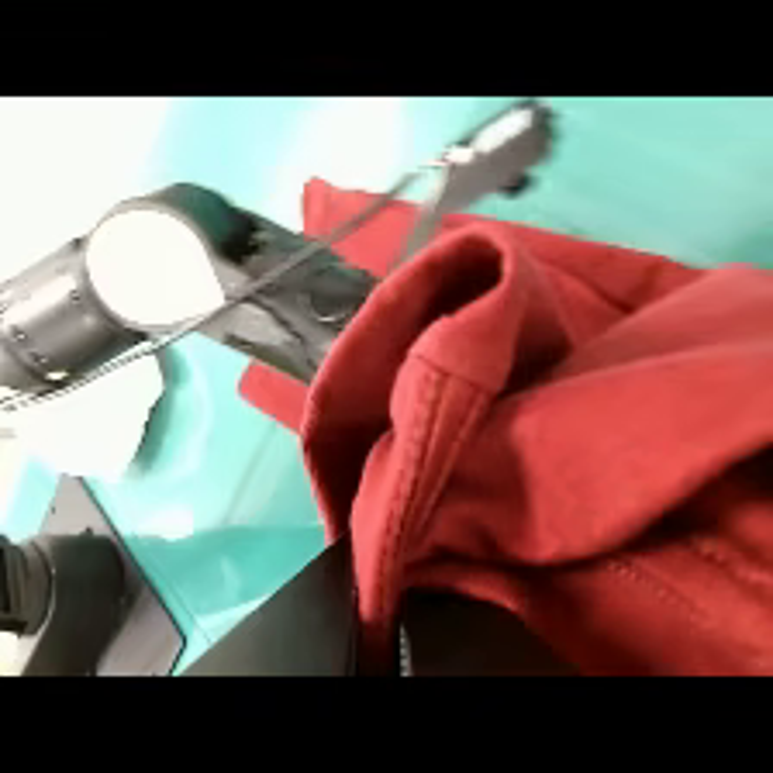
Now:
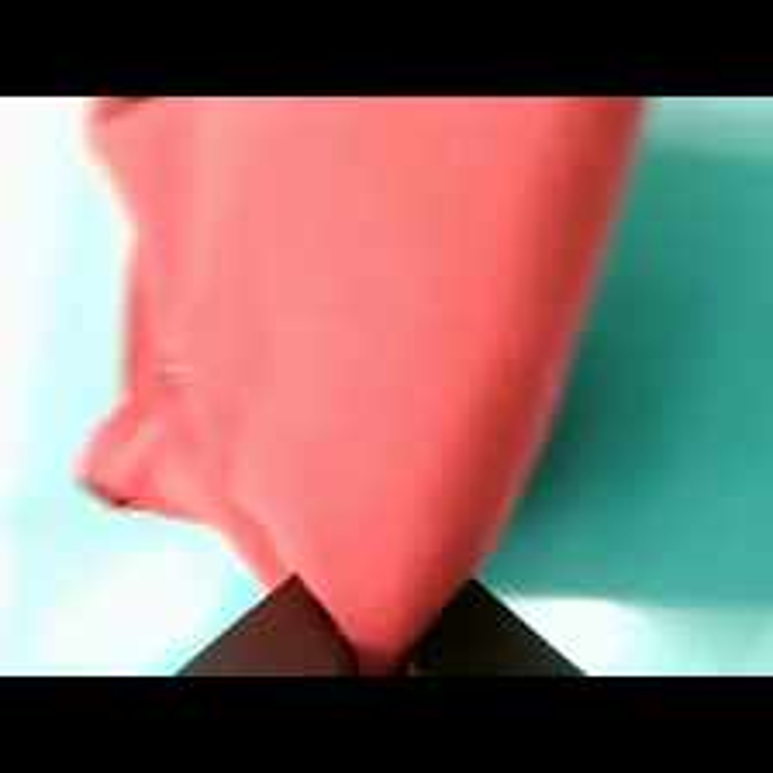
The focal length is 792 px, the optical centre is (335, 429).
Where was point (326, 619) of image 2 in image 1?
on the gripper
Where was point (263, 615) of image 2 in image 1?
on the gripper
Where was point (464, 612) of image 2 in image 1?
on the gripper
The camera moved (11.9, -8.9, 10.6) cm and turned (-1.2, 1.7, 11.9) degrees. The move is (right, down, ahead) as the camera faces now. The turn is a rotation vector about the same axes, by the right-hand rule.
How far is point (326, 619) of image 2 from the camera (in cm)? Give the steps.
In image 1: it moves with the camera, so can't triangulate
Estimated depth ~ 12.2 cm
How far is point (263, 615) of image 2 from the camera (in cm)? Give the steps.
In image 1: it moves with the camera, so can't triangulate
Estimated depth ~ 12.1 cm
